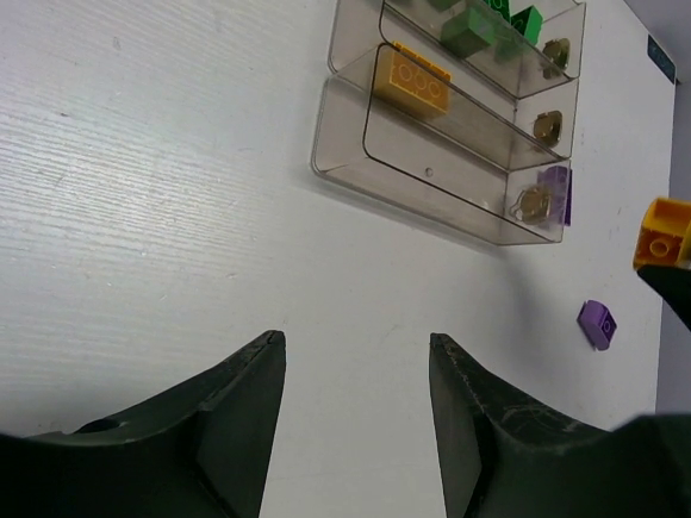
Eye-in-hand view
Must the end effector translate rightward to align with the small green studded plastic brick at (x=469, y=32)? Yes
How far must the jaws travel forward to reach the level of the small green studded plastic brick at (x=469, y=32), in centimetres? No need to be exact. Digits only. 34
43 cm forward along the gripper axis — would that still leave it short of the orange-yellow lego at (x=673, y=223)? No
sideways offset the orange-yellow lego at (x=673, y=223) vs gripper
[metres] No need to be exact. right: 0.23
